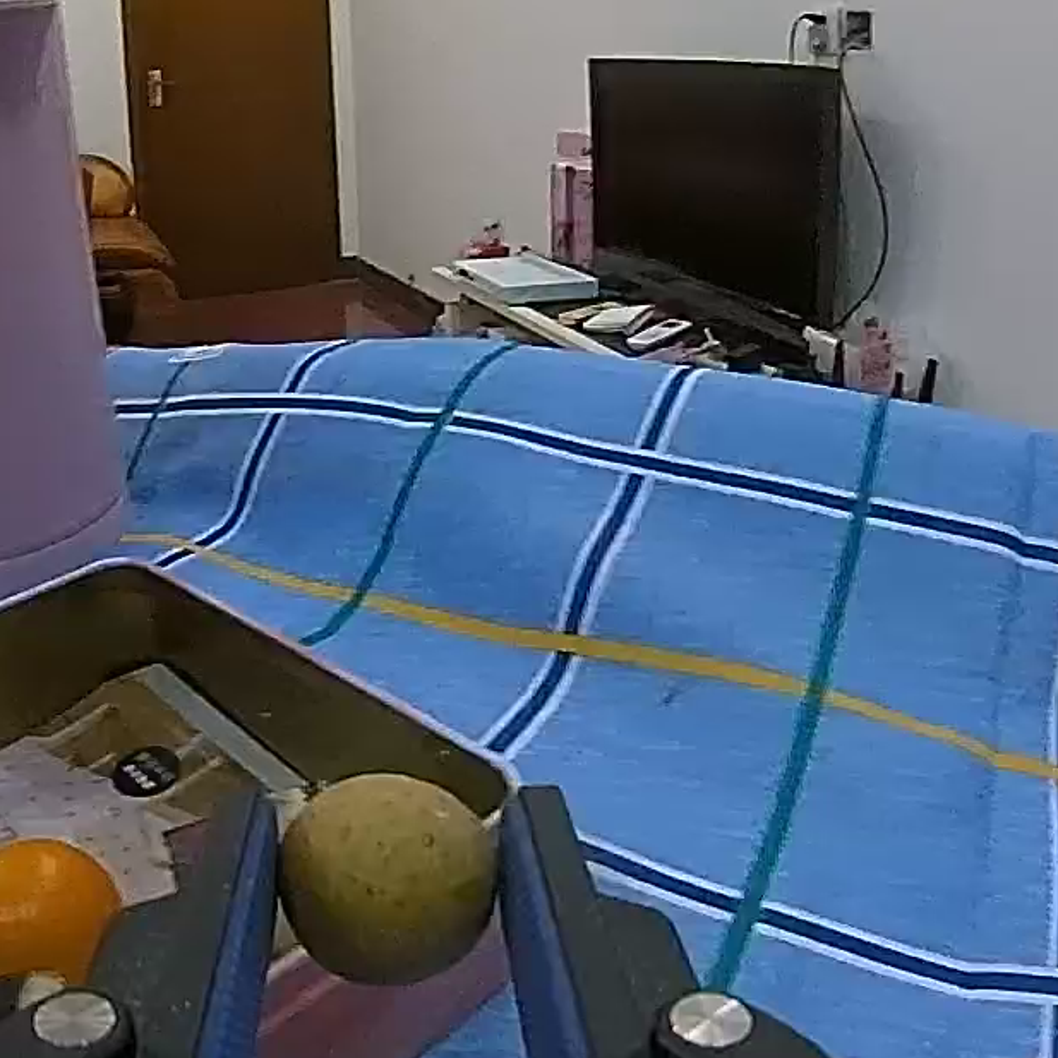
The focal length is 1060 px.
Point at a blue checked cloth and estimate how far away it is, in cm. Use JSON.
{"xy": [990, 739], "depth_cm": 25.6}
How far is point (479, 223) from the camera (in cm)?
315.0
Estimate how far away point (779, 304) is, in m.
1.716
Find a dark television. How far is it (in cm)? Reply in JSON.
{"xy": [714, 158], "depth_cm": 178.5}
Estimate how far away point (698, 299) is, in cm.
190.7
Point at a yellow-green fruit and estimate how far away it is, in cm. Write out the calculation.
Position in the image: (390, 870)
Edge pixels: (388, 775), (388, 985)
Apparent span = 985 - 775 = 210 px
Real span: about 2.4 cm
Depth = focal length * real span / apparent span = 1060 * 2.4 / 210 = 12.1 cm
